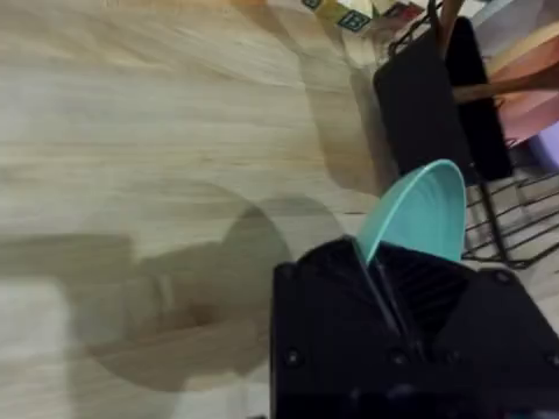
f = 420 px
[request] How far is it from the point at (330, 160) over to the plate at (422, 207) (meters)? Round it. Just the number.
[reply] 0.23
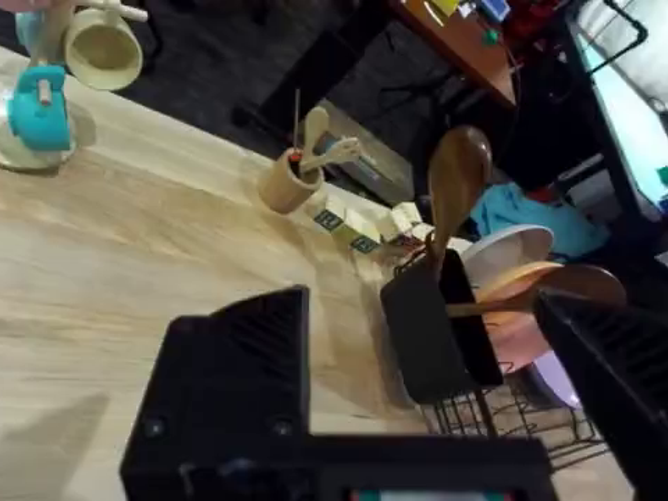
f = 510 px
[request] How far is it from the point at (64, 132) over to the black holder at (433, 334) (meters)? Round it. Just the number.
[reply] 0.39
